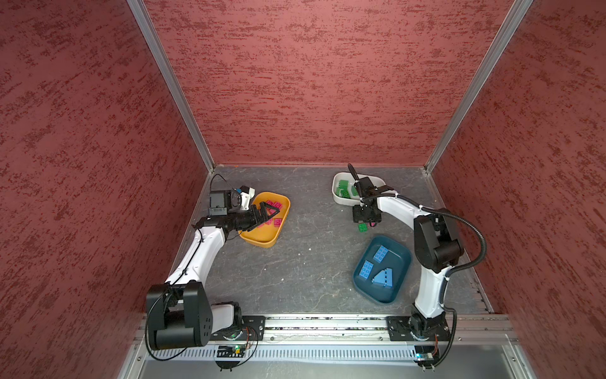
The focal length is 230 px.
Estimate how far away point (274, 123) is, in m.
1.07
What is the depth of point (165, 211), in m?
0.89
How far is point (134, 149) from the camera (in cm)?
73.1
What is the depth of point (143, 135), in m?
0.77
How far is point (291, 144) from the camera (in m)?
1.17
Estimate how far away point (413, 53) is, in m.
0.84
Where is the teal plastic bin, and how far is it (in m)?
(398, 257), 0.915 m
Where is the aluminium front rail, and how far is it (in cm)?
(485, 328), 76.8 cm
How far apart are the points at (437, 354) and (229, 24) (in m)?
1.27
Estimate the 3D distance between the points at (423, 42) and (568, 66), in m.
0.40
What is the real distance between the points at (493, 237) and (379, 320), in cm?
52.0
